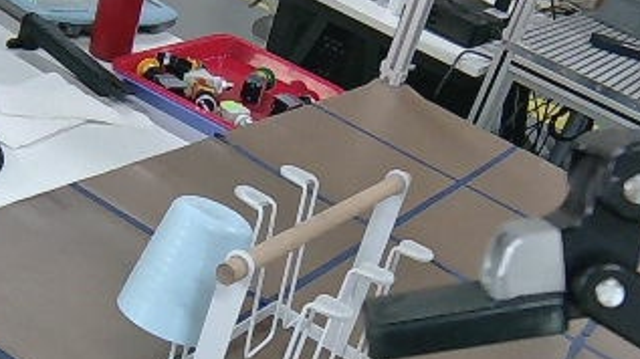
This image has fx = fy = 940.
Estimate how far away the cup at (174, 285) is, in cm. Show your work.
Real size ≈ 9.7 cm
Edge pixels: (148, 332), (221, 203)
Size in the image = sqrt((221 - 148)^2 + (332 - 203)^2) = 148 px
Distance from the camera = focal length * real size / size in the image = 940 * 9.7 / 148 = 61.6 cm
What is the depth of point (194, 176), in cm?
100.4
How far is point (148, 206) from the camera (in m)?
0.920
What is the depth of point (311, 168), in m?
1.117
